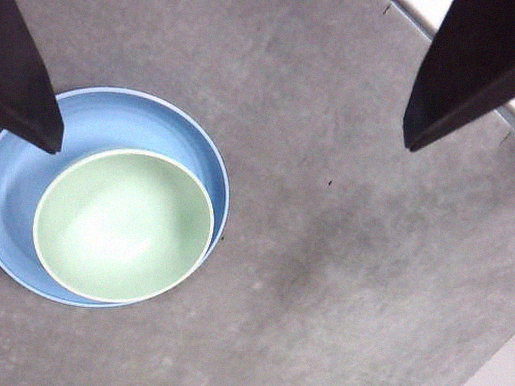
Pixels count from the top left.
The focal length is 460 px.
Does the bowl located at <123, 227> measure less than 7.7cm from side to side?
No.
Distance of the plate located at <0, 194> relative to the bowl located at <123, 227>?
Approx. 10.3cm.
